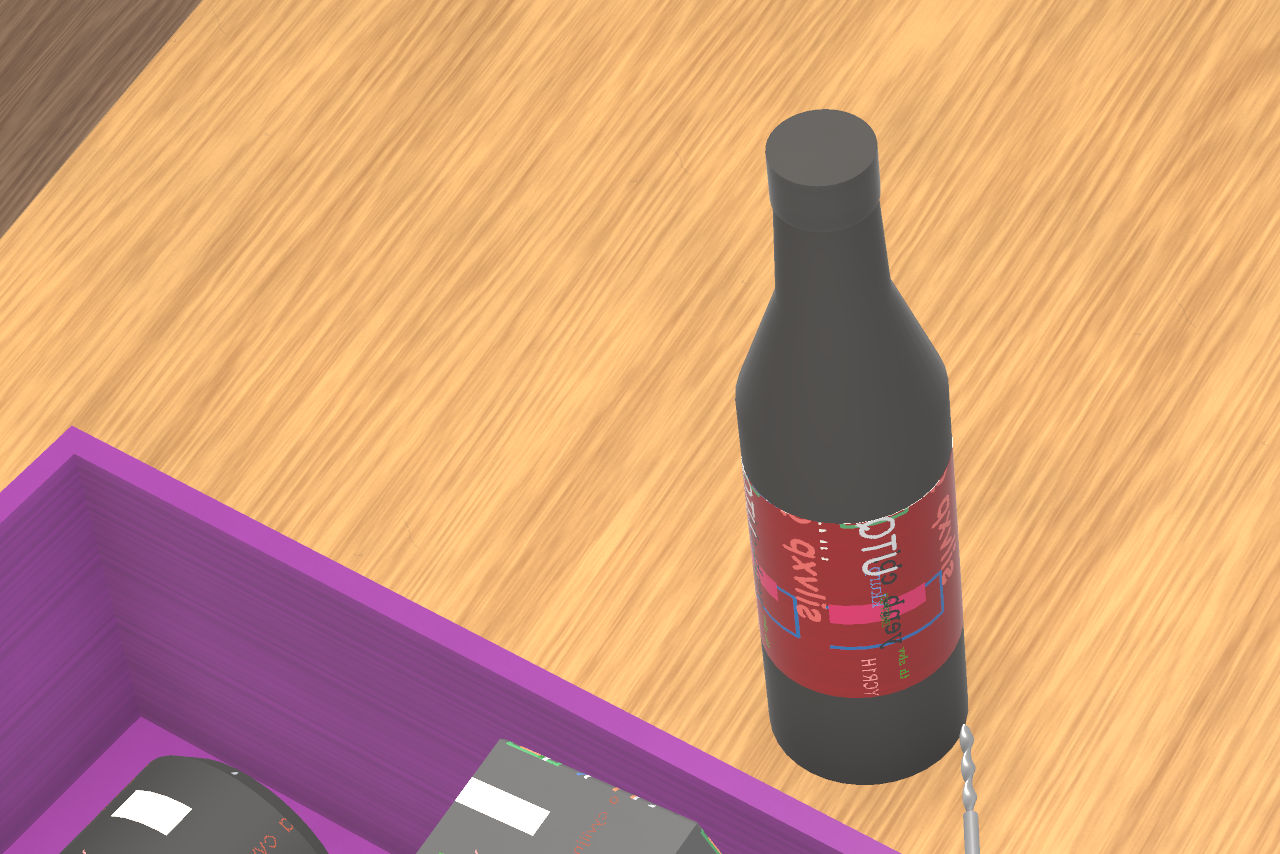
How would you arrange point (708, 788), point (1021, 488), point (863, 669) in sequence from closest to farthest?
point (708, 788)
point (863, 669)
point (1021, 488)

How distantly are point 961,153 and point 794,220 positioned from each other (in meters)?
0.336

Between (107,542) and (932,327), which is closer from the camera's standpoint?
(107,542)

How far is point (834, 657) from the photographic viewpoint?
4.568ft

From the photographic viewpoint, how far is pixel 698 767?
1287 millimetres

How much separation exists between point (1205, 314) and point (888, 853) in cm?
34.8

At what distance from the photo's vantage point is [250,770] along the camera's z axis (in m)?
1.450

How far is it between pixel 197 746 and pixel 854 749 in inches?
7.92

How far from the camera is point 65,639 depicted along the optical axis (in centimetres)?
142.3

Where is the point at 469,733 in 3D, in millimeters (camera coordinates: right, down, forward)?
(-48, 86, 1349)

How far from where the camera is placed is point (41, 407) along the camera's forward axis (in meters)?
1.573

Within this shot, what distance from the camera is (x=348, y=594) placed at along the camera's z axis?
1341mm

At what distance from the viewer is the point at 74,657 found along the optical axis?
1.430 m

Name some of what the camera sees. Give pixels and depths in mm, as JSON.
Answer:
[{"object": "bottle", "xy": [849, 478], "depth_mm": 1336}]

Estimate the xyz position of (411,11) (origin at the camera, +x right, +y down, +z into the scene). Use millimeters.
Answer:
(-80, -145, 1691)

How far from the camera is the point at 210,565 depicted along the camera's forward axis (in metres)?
1.381

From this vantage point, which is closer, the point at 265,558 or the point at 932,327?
the point at 265,558

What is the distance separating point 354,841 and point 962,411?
0.816ft
